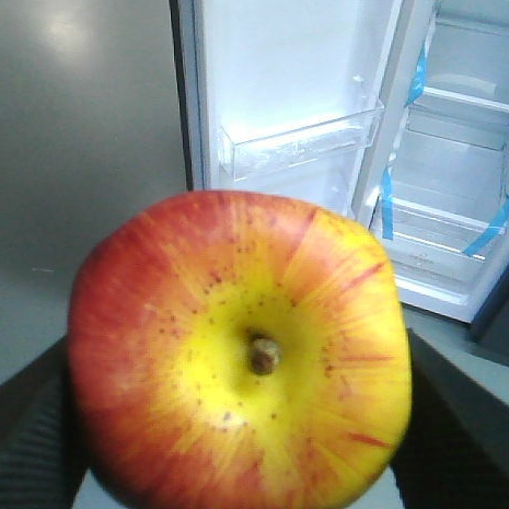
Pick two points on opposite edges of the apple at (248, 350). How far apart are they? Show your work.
Real size ≈ 5.9 cm
Edges: (68, 350), (407, 350)
Size in pixels = 407 - 68 = 339 px
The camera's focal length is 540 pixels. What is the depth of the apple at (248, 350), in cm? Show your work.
Distance = focal length · real size / size in pixels = 540 · 5.9 / 339 = 9.4 cm
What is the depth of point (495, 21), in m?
1.329
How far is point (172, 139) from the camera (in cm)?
198.2
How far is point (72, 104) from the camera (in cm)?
211.4
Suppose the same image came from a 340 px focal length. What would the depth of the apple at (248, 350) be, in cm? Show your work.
Distance = focal length · real size / size in pixels = 340 · 5.9 / 339 = 5.9 cm
